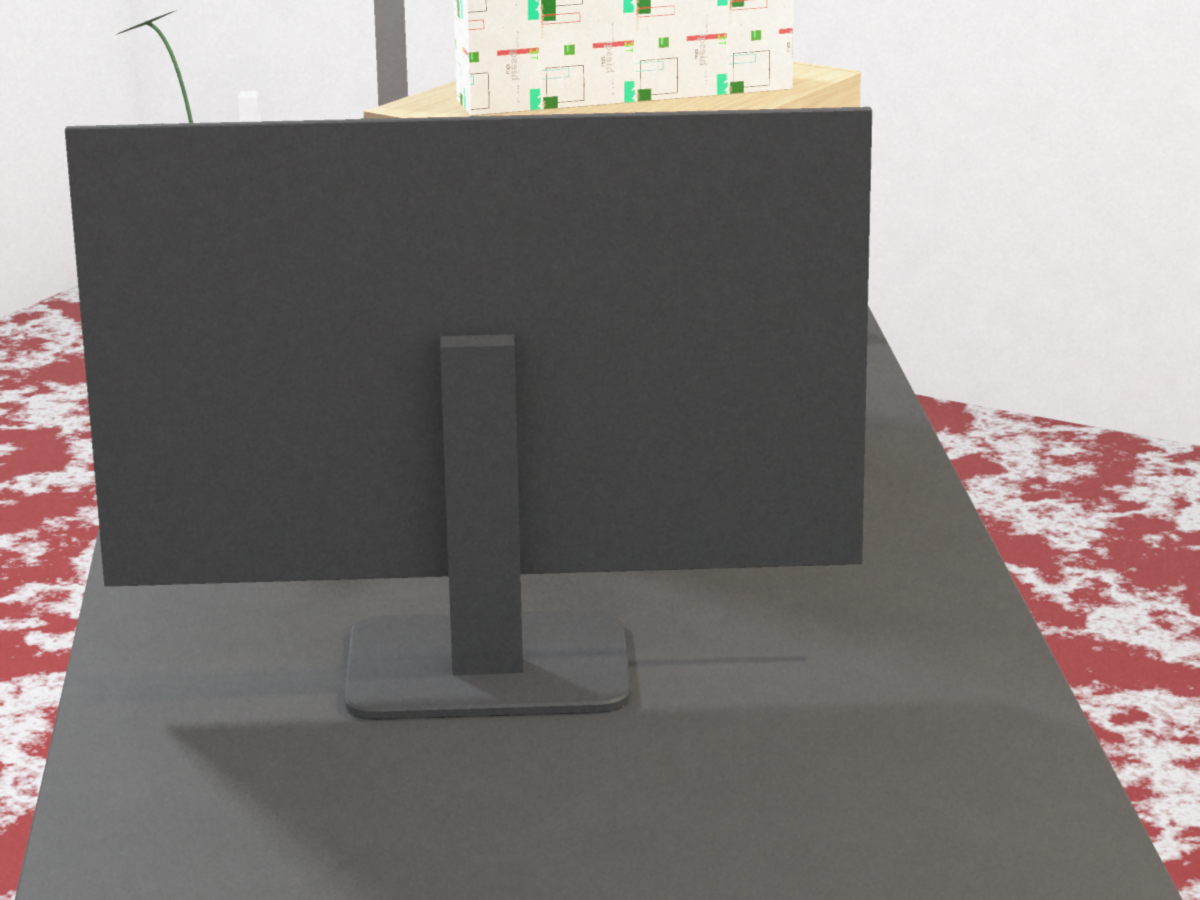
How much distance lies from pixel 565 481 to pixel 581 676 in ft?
0.50

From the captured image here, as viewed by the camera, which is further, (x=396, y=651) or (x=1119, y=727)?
(x=1119, y=727)

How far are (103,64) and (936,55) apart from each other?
1925mm

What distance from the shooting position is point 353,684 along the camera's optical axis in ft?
7.04

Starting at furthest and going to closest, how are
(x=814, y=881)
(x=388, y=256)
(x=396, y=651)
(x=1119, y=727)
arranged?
(x=1119, y=727) → (x=396, y=651) → (x=388, y=256) → (x=814, y=881)

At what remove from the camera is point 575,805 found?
1984mm

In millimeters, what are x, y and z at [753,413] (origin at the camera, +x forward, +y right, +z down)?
(2118, 117, -28)

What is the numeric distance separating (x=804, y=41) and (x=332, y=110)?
1.14 metres

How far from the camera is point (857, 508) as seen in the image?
2.15 meters

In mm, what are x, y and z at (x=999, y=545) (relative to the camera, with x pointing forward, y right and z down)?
(4688, 674, 161)

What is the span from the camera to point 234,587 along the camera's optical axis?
2.34 meters

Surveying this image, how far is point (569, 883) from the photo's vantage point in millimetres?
1883

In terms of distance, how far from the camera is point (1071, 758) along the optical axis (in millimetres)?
2039

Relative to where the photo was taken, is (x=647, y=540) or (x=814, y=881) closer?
(x=814, y=881)

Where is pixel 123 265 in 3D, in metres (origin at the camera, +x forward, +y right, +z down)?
(2.054, -0.352, -0.136)

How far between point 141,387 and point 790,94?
0.68 m

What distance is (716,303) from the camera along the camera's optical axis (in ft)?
6.84

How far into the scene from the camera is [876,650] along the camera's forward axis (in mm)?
2213

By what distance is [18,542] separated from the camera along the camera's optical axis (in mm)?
4758

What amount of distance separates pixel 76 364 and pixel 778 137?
3.75 metres

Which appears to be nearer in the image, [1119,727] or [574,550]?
[574,550]

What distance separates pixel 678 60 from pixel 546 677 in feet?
1.95

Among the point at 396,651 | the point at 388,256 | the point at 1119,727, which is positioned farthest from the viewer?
the point at 1119,727
